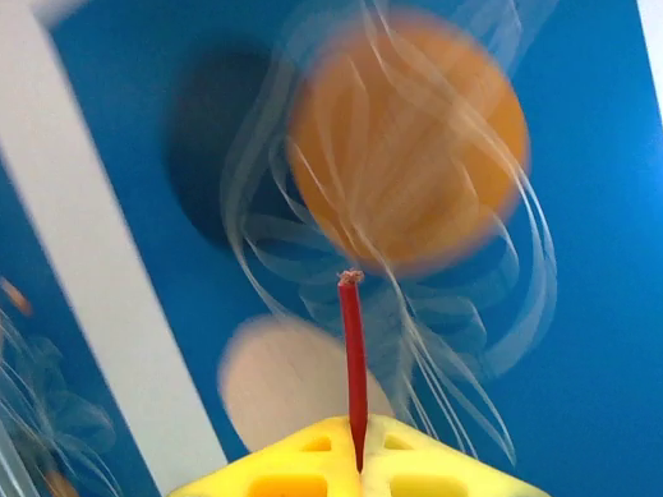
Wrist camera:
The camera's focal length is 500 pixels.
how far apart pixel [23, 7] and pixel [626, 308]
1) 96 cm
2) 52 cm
2
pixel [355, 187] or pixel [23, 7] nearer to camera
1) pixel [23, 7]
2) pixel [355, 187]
2
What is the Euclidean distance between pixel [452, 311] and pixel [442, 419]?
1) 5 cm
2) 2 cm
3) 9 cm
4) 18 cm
3
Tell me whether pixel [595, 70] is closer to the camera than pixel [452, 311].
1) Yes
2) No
1
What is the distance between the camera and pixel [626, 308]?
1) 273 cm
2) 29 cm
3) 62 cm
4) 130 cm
2
